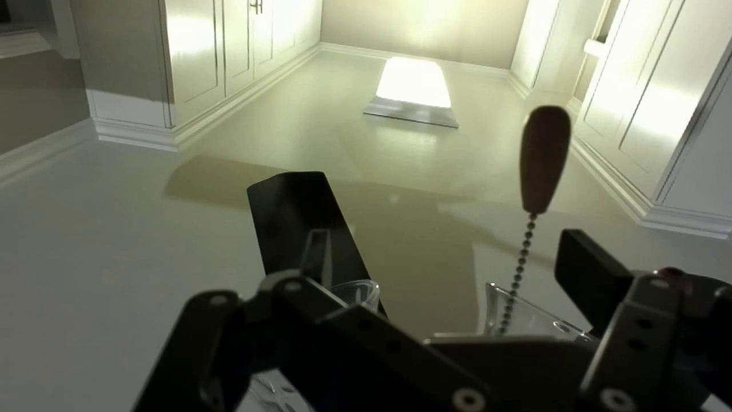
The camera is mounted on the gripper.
the point at (570, 214) distance from viewpoint = 1.5 metres
the point at (71, 210) distance to camera = 1.1 metres
camera range to the point at (417, 136) = 2.1 metres
the point at (570, 214) / the point at (250, 158) distance = 1.2 metres
the point at (645, 224) / the point at (71, 210) distance = 1.9 metres
measured depth of the point at (473, 94) = 3.1 metres
the point at (645, 224) camera depth = 1.6 metres
